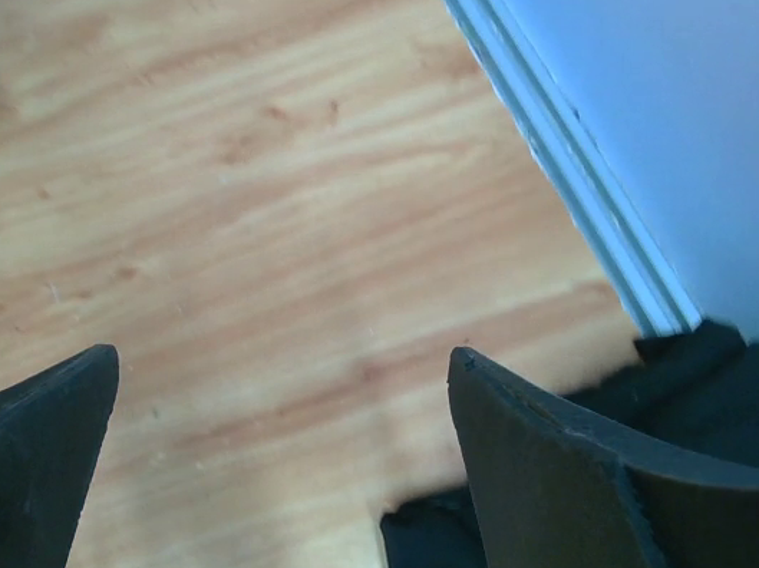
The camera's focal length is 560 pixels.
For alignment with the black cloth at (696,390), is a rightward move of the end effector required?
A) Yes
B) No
A
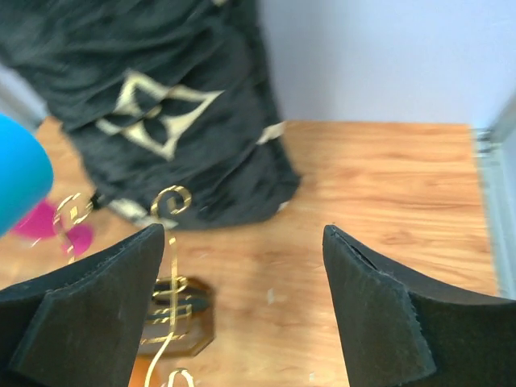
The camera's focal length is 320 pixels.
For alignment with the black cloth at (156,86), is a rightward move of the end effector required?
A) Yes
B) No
B
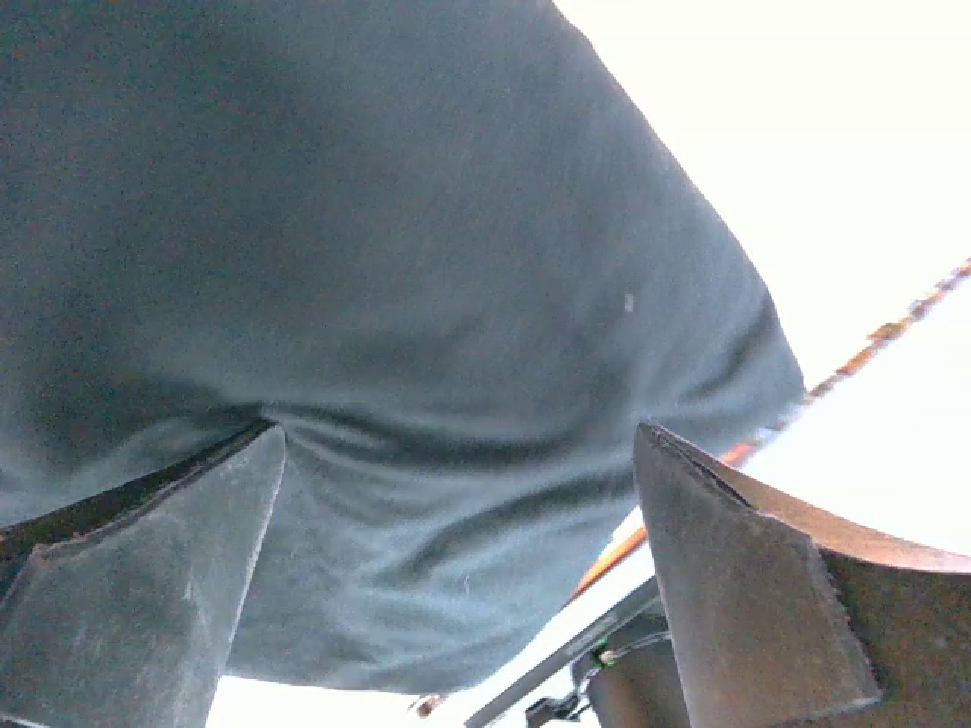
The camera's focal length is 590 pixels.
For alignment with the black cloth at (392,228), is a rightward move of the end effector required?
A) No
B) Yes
A
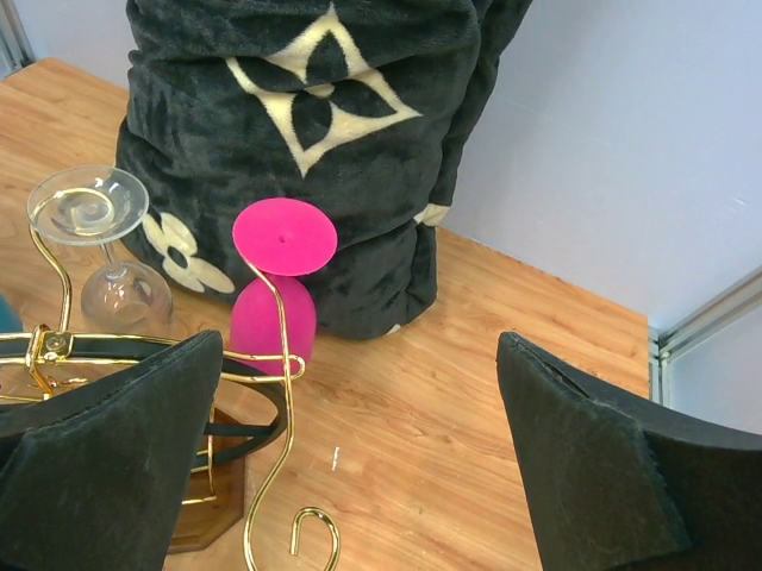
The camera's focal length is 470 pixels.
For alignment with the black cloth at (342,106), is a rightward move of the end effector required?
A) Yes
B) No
B
